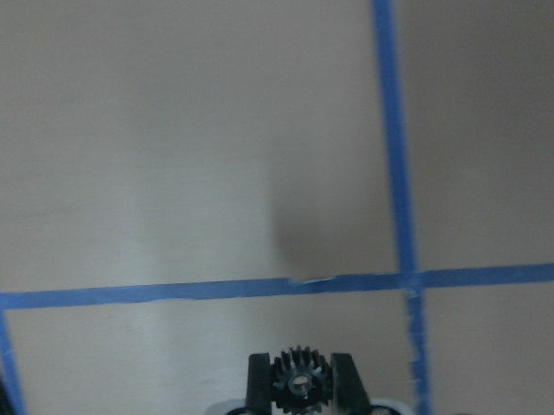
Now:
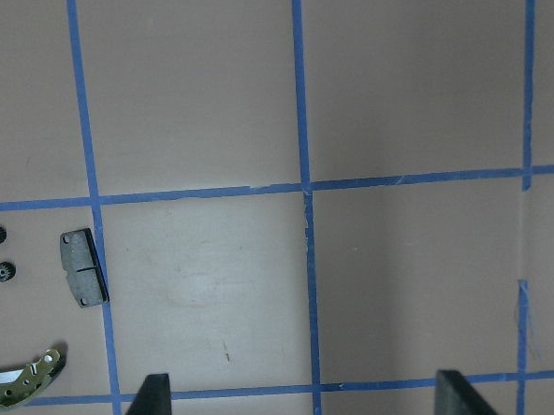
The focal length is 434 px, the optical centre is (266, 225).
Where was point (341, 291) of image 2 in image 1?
out of view
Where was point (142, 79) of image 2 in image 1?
[105, 55]
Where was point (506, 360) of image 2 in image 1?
out of view
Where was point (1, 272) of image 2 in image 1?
out of view
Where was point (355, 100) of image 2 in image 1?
out of view
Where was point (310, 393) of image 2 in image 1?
out of view
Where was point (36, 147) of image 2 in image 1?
out of view
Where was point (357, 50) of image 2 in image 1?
out of view
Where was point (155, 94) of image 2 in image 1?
[133, 85]
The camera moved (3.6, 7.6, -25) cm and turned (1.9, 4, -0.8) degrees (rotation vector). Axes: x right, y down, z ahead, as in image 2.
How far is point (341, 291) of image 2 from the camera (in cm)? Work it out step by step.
In image 1: out of view, so can't triangulate
Depth by eye ≈ 50.0 cm
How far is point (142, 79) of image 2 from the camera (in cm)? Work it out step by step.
In image 1: (105, 55)
Lens distortion: small
With the camera's turn undone = (105, 55) rotated by (-1.9, -4, 0.8) degrees = (74, 64)
Parallax in x = 74 - 142 = -68 px
Pixels from centre = 74 - 266 = -192 px
Depth = (focal length × move right - pixels from centre × move ahead) / parallax = (434 × 3.6 - (-192) × (-25)) / (-68) = (1562.4 - 4800) / (-68) = -3237.6 / (-68) = 47.6 cm
